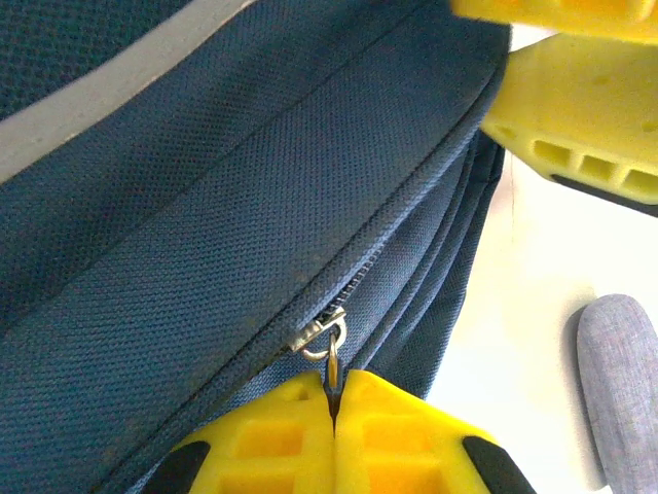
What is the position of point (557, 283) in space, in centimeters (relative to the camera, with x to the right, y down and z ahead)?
(15.7, 2.7, 27.6)

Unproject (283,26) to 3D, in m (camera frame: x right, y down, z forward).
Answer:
(-0.012, -0.055, 0.102)

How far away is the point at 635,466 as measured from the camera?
26.7 centimetres

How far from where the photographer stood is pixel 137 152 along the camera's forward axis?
0.091 m

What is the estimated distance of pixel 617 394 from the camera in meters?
0.263

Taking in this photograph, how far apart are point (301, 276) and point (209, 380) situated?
1.07 inches

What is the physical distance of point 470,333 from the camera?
0.242 metres

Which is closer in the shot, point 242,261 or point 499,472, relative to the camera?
point 499,472

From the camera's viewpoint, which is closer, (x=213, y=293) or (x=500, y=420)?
(x=213, y=293)

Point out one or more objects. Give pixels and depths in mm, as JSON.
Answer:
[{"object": "backpack", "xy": [206, 237], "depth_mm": 89}, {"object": "pencil case", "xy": [622, 382], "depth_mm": 262}]

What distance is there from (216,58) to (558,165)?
0.309ft

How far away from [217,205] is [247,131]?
0.022m

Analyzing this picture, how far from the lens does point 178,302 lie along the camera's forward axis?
0.271ft

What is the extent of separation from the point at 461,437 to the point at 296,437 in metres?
0.027

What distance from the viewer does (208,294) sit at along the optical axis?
0.273ft

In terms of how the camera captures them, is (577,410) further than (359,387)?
Yes

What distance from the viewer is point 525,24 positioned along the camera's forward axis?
0.247 ft

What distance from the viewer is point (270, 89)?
0.102 metres
